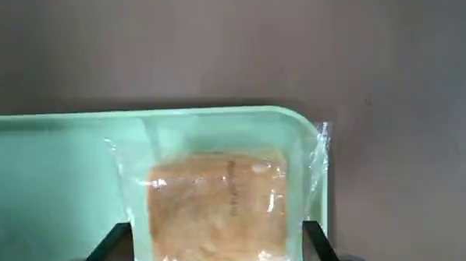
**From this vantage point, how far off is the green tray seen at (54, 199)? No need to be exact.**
Approx. 21 cm.

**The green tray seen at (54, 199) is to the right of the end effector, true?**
No.

